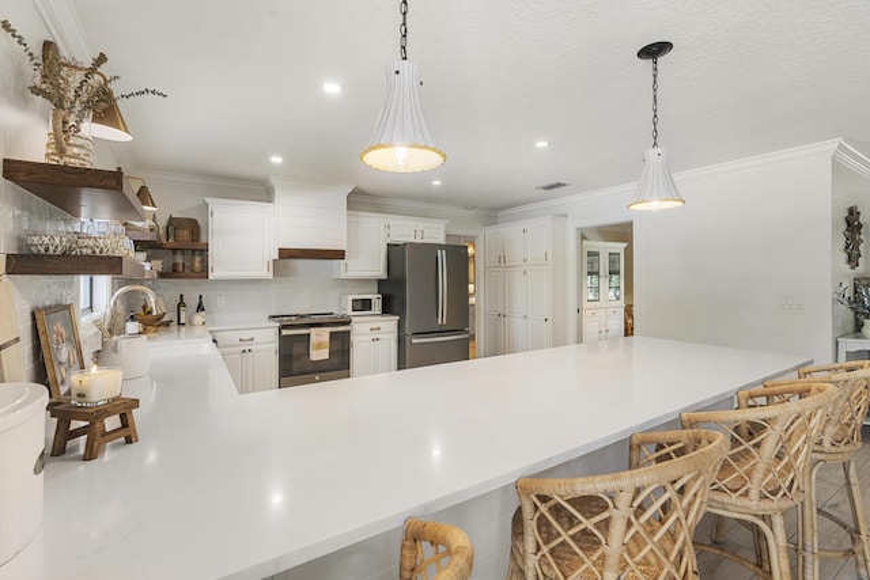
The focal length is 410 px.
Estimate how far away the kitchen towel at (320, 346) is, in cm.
406.2
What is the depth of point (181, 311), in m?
3.916
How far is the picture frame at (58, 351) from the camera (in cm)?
137.5
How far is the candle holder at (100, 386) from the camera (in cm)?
103.0
